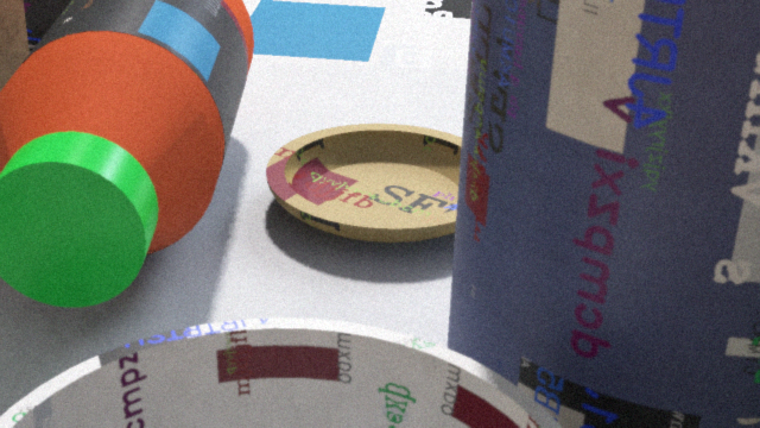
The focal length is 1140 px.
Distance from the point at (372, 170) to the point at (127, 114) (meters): 0.08 meters
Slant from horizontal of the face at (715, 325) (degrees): 90°
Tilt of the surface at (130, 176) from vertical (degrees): 39°
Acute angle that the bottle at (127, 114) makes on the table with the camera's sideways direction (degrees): 90°
